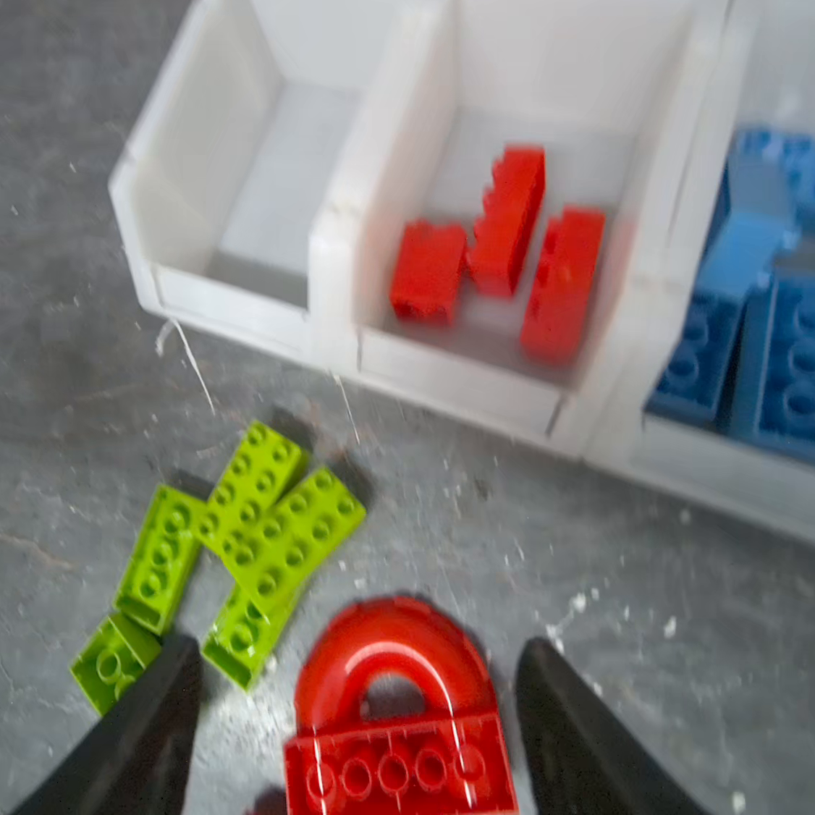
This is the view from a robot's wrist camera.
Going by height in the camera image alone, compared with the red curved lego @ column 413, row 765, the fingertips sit higher.
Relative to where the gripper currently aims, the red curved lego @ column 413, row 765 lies 2.4 centimeters to the right and 14.1 centimeters down.
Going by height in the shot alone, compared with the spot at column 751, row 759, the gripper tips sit higher.
